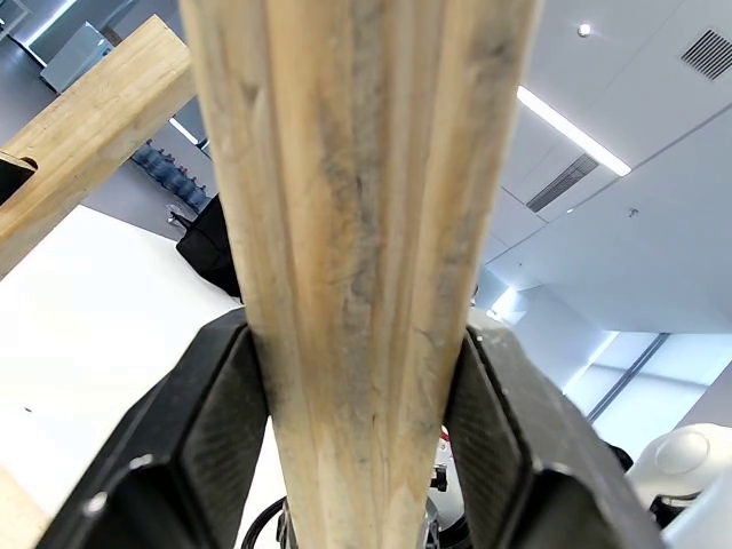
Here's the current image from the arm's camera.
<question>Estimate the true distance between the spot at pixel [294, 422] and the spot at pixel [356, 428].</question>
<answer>15 millimetres</answer>
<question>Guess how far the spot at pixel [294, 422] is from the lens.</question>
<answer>82 millimetres</answer>
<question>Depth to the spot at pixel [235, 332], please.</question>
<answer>73 millimetres</answer>
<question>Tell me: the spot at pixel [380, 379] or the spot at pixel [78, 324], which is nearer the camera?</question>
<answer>The spot at pixel [380, 379]</answer>
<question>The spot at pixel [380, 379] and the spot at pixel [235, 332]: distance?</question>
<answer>32 millimetres</answer>
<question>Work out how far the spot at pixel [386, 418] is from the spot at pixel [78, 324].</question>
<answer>371 millimetres</answer>
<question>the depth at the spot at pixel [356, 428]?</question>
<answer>79 millimetres</answer>
